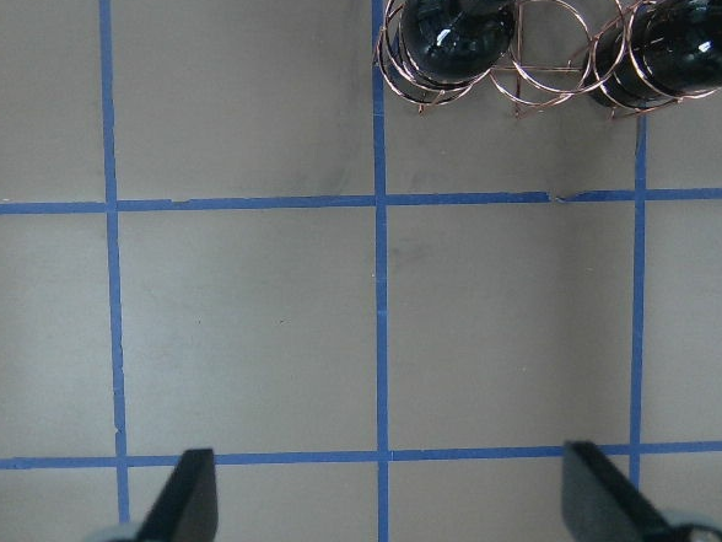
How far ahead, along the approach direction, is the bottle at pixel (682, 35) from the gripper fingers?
21.3 centimetres
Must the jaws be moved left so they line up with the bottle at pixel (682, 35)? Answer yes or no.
no
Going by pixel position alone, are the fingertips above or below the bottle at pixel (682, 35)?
below
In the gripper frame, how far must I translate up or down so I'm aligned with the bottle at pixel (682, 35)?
17.4 centimetres up
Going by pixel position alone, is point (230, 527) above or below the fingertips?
below
